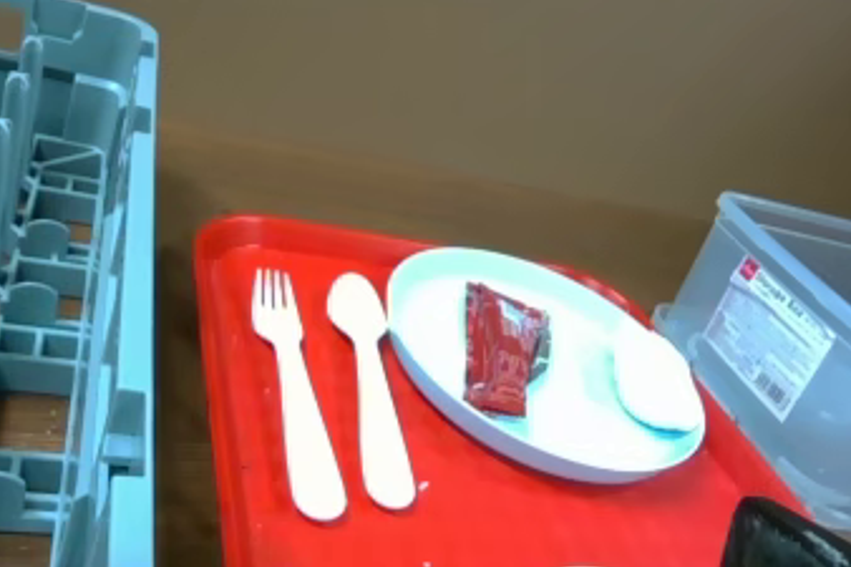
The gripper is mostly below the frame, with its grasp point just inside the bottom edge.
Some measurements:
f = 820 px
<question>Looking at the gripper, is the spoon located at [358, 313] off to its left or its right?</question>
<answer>right</answer>
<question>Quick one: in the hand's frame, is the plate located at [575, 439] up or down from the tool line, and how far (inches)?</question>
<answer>7.6 inches down</answer>
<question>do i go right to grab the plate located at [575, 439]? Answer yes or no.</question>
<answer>yes</answer>
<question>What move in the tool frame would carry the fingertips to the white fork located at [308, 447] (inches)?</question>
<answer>0.4 inches left, 6.1 inches down, 8.1 inches forward</answer>
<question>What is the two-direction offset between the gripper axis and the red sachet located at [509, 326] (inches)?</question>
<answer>3.9 inches right, 6.7 inches down</answer>
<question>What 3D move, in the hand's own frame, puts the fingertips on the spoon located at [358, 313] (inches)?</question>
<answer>0.5 inches right, 5.9 inches down, 12.0 inches forward</answer>
